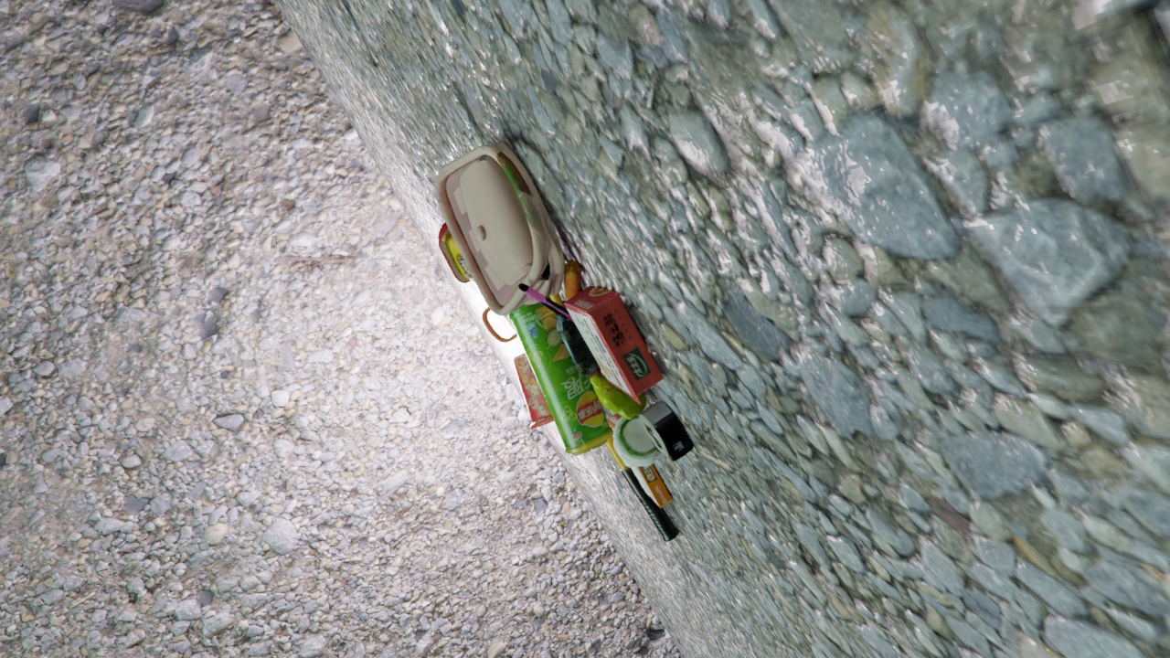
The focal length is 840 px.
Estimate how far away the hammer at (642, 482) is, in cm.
149.1
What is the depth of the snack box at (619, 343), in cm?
93.5
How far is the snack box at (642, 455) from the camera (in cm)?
135.9
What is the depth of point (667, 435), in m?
0.992
